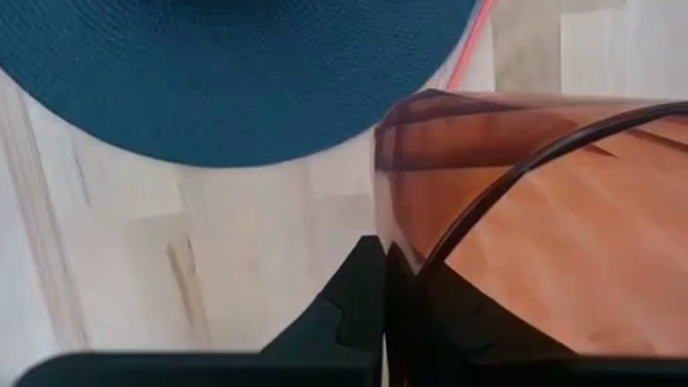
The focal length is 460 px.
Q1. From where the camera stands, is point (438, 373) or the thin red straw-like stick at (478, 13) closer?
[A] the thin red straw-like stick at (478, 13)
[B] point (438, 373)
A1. B

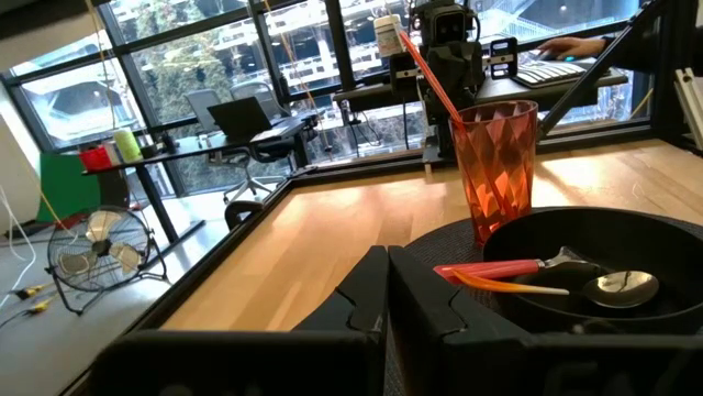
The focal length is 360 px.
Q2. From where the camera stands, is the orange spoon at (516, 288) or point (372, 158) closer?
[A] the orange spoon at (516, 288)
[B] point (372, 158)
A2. A

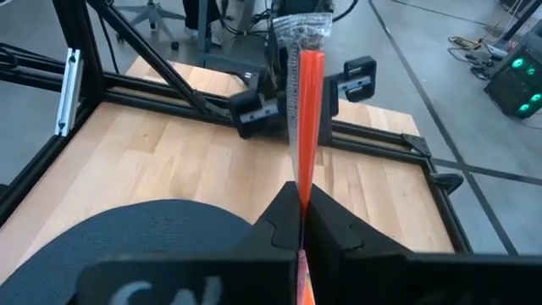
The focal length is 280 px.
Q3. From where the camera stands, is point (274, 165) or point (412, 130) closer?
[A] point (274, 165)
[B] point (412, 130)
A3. A

